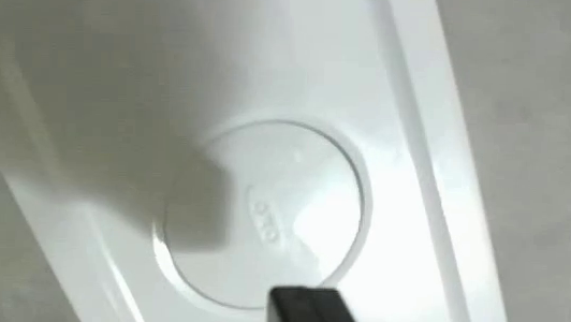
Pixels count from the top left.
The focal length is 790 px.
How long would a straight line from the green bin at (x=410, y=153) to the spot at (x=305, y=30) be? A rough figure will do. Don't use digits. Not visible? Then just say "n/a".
n/a
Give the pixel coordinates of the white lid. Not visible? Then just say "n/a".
(x=235, y=104)
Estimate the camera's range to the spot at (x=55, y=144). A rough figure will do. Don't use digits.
one hundred eighty-two millimetres
